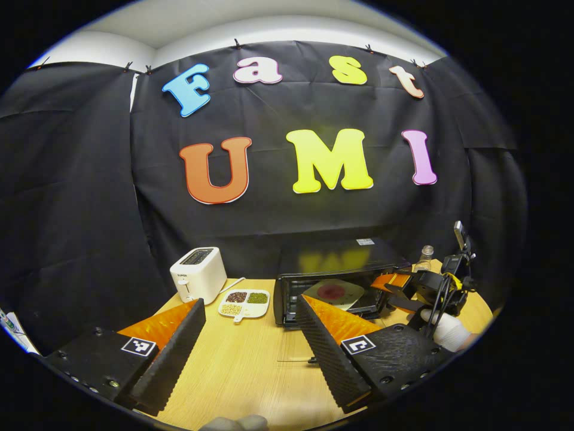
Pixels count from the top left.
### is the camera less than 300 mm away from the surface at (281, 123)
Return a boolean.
false

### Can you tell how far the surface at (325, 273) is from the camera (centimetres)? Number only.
37

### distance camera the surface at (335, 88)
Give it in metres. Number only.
0.66

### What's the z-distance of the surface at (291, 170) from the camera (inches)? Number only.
28

